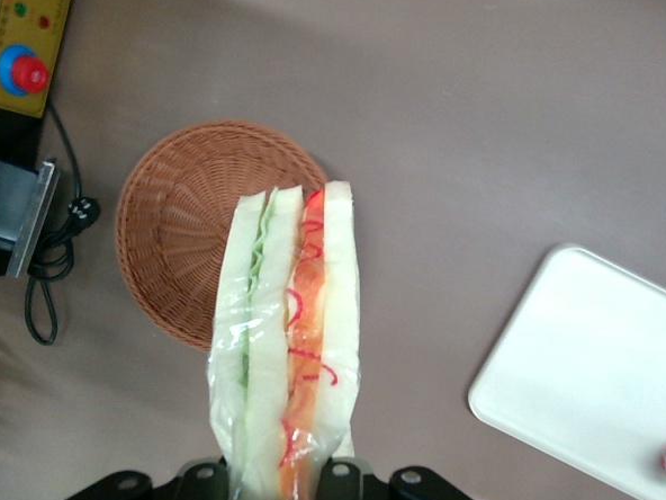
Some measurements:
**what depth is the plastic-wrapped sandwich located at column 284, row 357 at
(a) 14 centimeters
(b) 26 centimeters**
a

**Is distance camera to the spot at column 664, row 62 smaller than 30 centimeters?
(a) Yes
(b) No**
b

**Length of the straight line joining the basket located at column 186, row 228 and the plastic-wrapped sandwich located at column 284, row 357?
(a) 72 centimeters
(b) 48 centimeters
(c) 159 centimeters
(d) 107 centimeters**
b

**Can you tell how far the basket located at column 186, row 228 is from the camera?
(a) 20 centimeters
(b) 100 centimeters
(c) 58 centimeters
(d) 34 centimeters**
c

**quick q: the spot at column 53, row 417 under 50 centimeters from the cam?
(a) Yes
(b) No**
b

